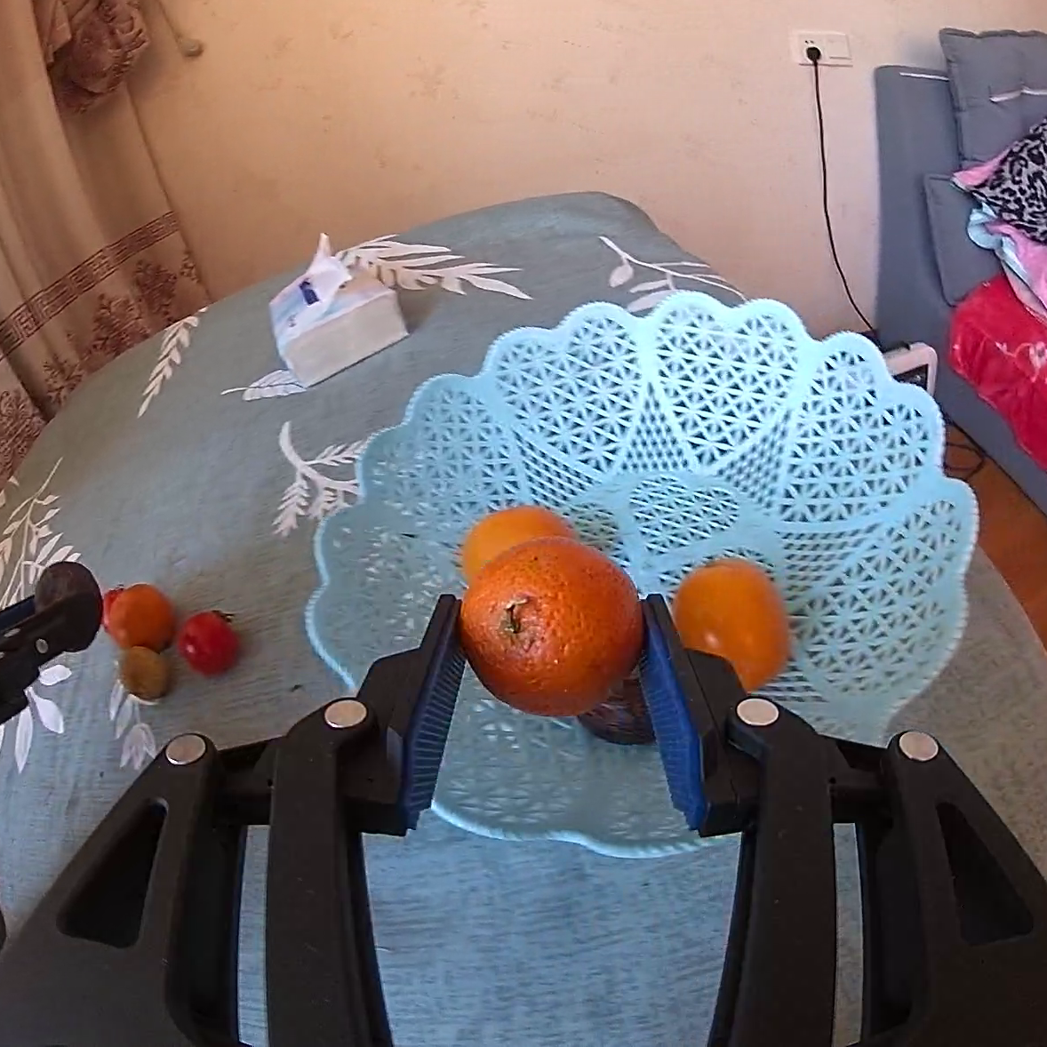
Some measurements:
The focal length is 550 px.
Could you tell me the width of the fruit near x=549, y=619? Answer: The fruit near x=549, y=619: about 3.7 centimetres.
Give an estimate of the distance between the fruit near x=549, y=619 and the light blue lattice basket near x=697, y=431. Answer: Around 15.2 centimetres, point to point.
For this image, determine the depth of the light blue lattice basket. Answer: Somewhere near 23.1 centimetres.
